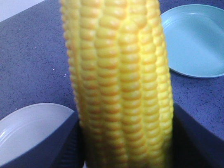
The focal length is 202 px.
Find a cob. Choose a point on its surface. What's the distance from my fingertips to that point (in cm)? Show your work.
Where the fingertips would meet: pixel (126, 117), depth ~ 12.0 cm
Cob: pixel (120, 71), depth ~ 8.2 cm
Ahead = object depth - fingertip depth = 8.2 - 12.0 = -3.8 cm
Right of the fingertips ~ -0.3 cm
Down from the fingertips ~ -2.8 cm
Straight-line distance = sqrt(ahead**2 + right**2 + down**2) = sqrt((-3.8)**2 + (-0.3)**2 + (-2.8)**2) = 4.7 cm
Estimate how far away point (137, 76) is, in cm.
8.4
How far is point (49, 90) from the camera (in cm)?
40.0
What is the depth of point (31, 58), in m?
0.452
